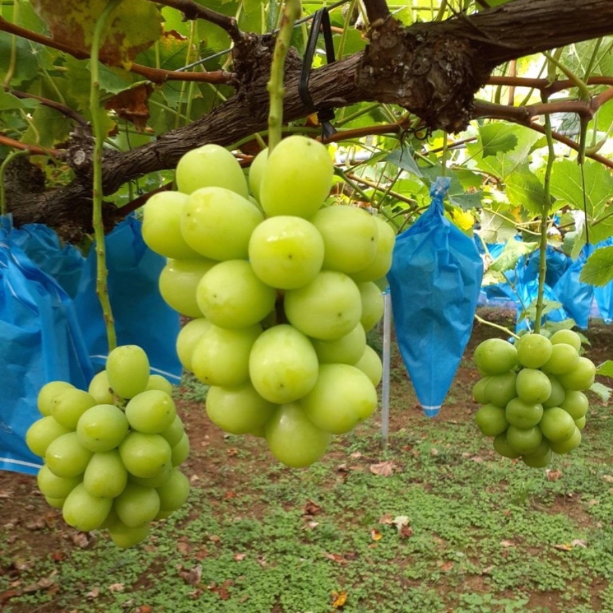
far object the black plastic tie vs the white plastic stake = The white plastic stake
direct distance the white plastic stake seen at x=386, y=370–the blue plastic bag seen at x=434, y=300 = 1747mm
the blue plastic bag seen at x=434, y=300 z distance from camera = 1261mm
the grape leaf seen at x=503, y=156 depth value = 1686mm
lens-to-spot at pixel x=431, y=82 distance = 977mm
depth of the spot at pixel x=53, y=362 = 1187mm
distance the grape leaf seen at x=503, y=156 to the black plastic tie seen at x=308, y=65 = 837mm
